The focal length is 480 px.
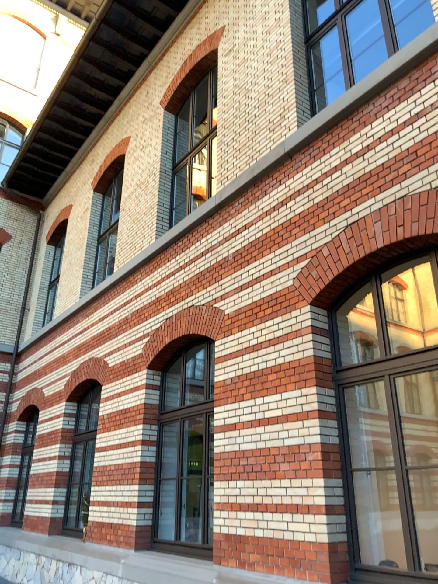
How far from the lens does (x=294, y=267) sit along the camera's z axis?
4.94 m

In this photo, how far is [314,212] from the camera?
490 centimetres

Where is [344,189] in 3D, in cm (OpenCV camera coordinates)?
(123, -94, 470)

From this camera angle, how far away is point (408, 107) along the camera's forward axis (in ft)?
14.1

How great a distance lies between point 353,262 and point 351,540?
234 centimetres

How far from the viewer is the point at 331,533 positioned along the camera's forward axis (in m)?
3.98

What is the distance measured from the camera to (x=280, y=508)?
433 centimetres

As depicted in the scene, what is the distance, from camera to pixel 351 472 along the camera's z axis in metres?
4.12

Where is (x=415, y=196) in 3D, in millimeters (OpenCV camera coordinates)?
(1631, -742, 4004)

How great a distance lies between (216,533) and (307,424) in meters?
1.60

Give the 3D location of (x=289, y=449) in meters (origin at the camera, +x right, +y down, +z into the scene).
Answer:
(0.65, 1.49, 4.42)

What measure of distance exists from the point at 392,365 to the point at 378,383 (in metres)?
0.22

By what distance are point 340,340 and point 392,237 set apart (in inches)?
43.5

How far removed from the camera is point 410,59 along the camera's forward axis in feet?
14.3

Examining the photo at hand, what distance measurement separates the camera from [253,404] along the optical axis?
192 inches

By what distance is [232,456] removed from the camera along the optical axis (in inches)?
196
